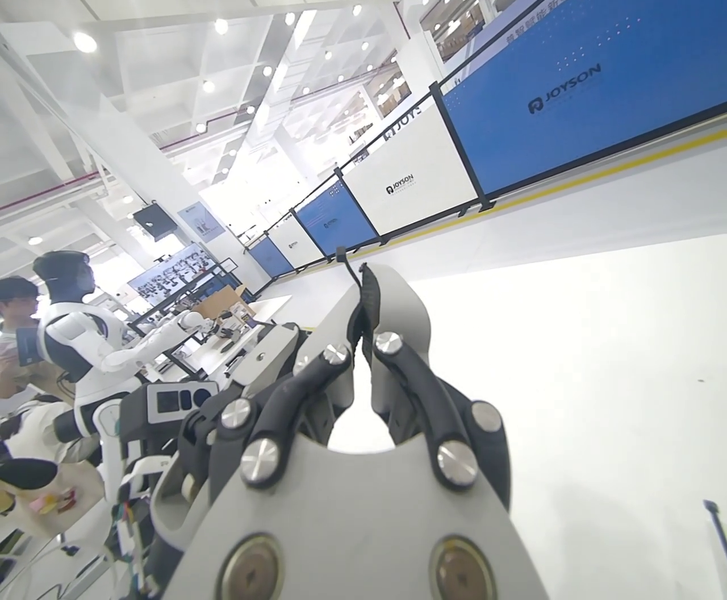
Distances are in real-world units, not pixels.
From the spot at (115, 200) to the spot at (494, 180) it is 5.9 meters.
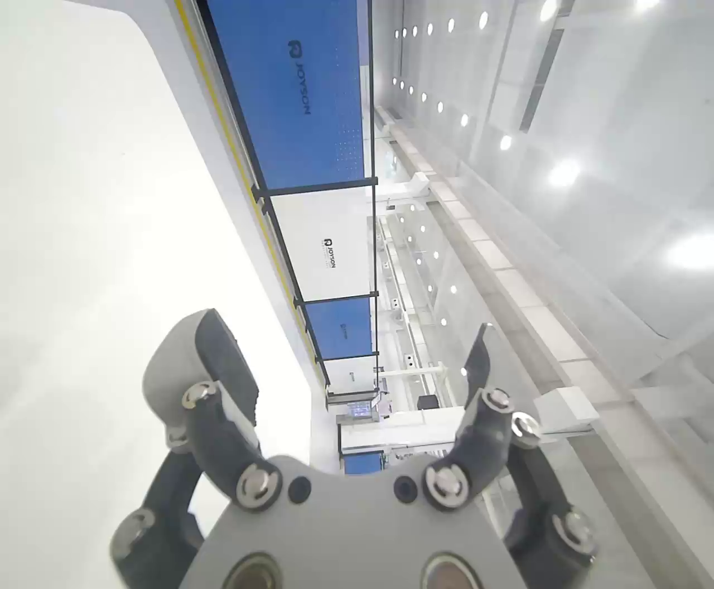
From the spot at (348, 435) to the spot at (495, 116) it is 5.6 meters.
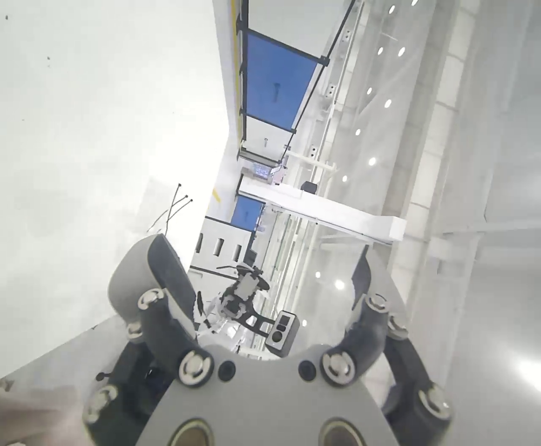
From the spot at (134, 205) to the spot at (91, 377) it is 2.1 meters.
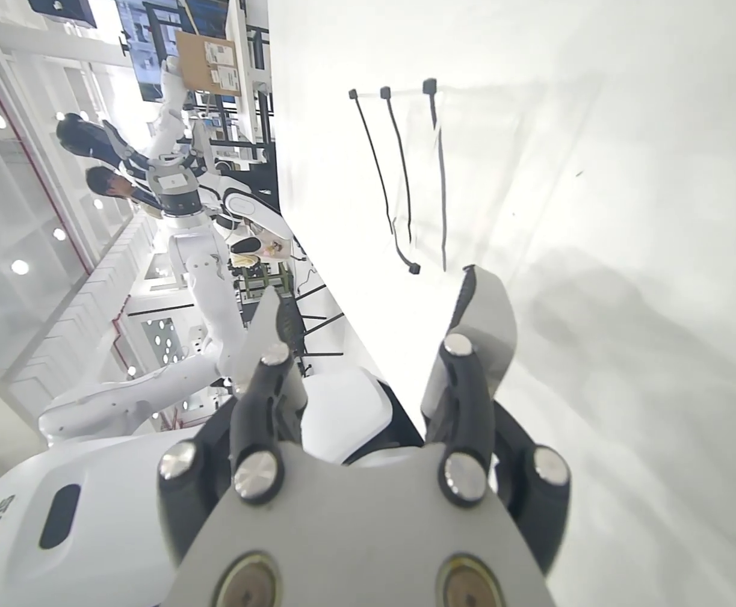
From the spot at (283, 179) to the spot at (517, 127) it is 0.6 meters.
